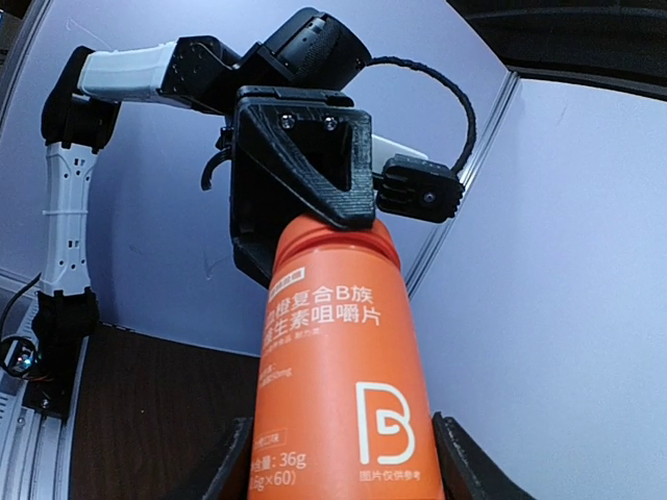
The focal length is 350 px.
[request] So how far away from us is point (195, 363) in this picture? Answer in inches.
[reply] It's about 24.4 in away.
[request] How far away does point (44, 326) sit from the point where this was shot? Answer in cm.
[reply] 34.3 cm from the camera.
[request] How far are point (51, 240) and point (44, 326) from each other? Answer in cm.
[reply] Just about 11.4 cm.
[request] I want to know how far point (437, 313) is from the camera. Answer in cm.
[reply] Its depth is about 86.9 cm.
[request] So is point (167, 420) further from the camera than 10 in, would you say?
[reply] Yep.
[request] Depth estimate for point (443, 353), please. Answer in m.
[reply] Approximately 0.812 m.
